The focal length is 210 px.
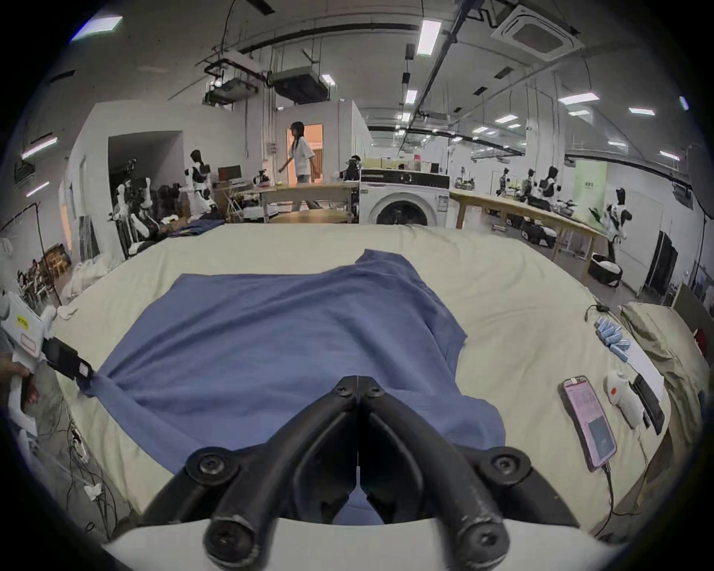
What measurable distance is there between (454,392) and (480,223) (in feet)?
16.265

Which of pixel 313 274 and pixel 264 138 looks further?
pixel 264 138

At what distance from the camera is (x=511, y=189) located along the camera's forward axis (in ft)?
15.456

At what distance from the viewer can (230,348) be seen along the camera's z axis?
0.910ft

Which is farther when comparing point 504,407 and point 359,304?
point 359,304

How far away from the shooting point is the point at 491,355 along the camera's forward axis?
10.79 inches

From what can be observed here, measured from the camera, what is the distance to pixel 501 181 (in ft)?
15.656

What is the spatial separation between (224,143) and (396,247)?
6.179m

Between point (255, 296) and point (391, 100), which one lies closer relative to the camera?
point (255, 296)

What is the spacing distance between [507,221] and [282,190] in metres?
5.167

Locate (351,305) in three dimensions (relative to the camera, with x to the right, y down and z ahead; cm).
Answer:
(-1.0, 3.4, 36.4)

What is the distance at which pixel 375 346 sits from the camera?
28.3 centimetres

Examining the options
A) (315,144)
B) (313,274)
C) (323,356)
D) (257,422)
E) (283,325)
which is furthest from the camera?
(315,144)

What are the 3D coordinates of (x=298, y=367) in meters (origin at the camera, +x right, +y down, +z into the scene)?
(-0.077, 0.108, 0.258)

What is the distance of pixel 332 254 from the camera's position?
0.616 m

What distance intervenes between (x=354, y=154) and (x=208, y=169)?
4.337 meters

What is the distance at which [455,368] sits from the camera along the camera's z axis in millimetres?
258

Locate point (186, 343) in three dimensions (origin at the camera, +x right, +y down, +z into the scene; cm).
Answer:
(-28.5, 9.7, 27.2)

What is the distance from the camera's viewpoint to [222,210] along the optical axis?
3.283m

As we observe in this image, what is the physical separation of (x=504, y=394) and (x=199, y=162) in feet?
14.334

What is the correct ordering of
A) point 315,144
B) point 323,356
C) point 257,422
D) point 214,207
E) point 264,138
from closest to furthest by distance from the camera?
point 257,422, point 323,356, point 214,207, point 264,138, point 315,144

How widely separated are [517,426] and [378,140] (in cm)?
857.3

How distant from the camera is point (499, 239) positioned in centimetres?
85.0
